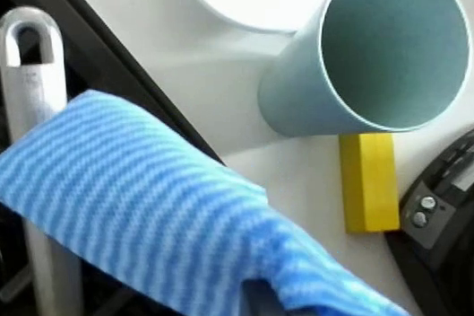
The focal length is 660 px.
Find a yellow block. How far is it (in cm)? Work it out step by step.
Position in the image: (369, 183)
Edges: (341, 185), (396, 181)
Size in the image = √((396 − 341)² + (185 − 181)²) = 55 px
Actual size ≈ 3.5 cm
Distance from the camera = focal length × actual size ÷ size in the image = 660 × 3.5 ÷ 55 = 42.0 cm
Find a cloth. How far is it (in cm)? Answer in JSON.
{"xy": [133, 201], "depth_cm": 19.0}
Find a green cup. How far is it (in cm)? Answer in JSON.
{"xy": [294, 94], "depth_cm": 38.9}
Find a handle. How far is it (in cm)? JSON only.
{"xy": [57, 290], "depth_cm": 30.7}
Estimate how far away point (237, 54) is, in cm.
45.2
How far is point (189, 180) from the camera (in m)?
0.187
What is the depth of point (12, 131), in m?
0.296
